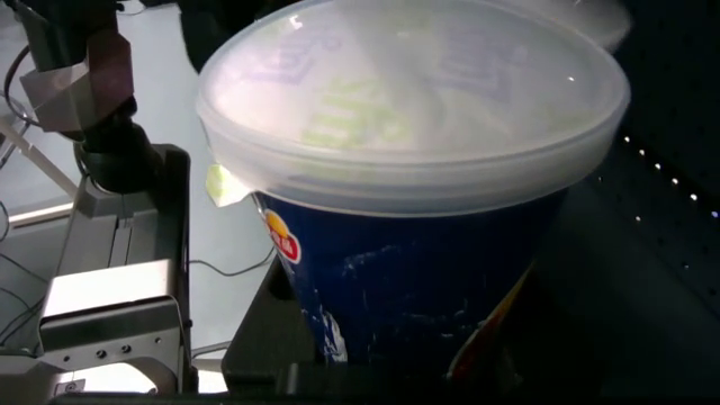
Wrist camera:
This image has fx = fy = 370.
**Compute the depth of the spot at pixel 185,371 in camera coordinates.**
0.405m

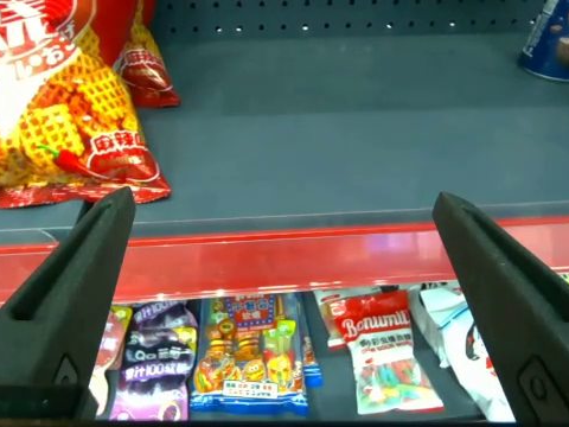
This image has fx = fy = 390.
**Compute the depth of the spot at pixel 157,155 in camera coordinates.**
0.288m

